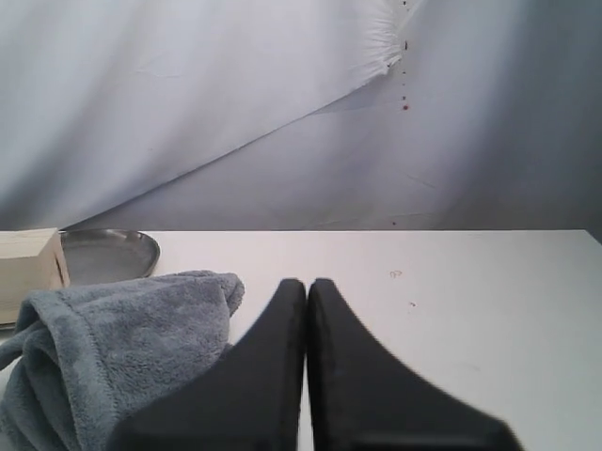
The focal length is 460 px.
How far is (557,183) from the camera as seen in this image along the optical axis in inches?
36.32

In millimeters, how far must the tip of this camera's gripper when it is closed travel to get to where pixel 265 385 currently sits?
54

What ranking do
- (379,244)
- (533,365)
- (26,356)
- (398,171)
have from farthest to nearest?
(398,171) → (379,244) → (533,365) → (26,356)

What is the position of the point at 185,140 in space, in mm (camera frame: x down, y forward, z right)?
(-130, 910, -224)

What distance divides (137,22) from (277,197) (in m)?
0.41

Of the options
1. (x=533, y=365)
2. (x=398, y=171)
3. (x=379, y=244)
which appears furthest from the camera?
(x=398, y=171)

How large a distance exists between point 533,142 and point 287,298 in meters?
0.92

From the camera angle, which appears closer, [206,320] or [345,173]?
[206,320]

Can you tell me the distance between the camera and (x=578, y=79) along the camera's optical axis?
842mm

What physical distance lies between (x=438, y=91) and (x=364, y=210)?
0.28m

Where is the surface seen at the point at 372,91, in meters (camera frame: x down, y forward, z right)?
(-0.217, 0.874, 0.136)

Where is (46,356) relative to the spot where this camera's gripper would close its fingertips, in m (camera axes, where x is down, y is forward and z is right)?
(0.072, 0.208, -0.179)

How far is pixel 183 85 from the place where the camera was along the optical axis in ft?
2.85

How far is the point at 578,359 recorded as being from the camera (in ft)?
1.38

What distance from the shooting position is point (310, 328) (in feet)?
0.33

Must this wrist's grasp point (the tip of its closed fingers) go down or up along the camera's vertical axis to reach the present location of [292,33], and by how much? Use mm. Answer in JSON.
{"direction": "up", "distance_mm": 346}

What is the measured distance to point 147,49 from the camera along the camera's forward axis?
0.84 metres

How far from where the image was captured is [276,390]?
6.6 cm

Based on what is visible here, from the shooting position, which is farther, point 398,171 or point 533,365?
point 398,171

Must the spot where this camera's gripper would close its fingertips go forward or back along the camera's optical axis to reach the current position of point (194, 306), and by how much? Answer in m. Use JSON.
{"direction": "forward", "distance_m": 0.245}

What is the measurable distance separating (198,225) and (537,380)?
28.75 inches

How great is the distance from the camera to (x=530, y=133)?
2.911 ft

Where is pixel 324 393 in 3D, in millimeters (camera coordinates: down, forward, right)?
(29, 72, 4)

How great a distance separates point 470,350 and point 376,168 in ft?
1.76

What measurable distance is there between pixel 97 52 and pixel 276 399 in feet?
2.98

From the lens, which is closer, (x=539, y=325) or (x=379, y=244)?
(x=539, y=325)

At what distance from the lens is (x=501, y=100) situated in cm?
86.6
